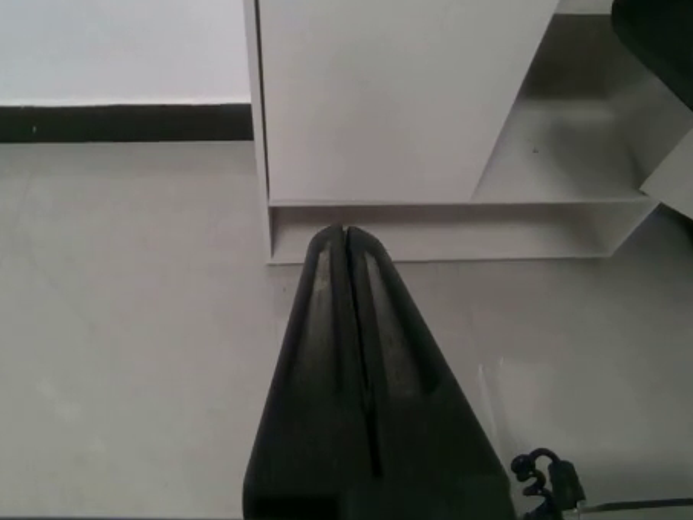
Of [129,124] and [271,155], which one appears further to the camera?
[129,124]

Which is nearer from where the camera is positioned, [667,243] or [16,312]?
[16,312]

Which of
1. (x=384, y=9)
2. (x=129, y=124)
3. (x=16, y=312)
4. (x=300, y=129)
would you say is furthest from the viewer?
(x=129, y=124)

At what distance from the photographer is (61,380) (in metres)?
0.519

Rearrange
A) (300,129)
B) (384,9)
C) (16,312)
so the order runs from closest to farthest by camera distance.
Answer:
(384,9)
(300,129)
(16,312)

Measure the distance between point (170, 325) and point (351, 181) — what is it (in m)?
0.269

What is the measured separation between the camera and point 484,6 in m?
0.371

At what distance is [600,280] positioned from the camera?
0.674 m

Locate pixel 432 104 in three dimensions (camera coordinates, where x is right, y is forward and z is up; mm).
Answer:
(71, 437, 133)

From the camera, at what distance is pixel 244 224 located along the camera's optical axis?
65.7 centimetres

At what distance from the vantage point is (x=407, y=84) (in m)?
0.418

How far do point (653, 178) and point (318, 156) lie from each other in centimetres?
36.0

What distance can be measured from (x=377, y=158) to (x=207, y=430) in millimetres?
327

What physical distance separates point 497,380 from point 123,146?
1.956ft

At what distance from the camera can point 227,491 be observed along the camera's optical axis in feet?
1.574

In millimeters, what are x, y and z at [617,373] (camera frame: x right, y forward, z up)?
(311, 604, -132)

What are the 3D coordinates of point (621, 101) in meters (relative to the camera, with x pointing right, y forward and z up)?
(0.322, 0.616, 0.187)

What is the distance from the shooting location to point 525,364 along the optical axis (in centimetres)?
59.6

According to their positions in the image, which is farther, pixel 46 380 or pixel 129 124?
pixel 129 124

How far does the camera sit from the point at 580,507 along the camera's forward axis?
1.679 feet

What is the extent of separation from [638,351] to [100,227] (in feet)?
2.257

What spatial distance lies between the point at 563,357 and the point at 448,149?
29.7 centimetres

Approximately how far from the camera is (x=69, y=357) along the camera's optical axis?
53.4cm
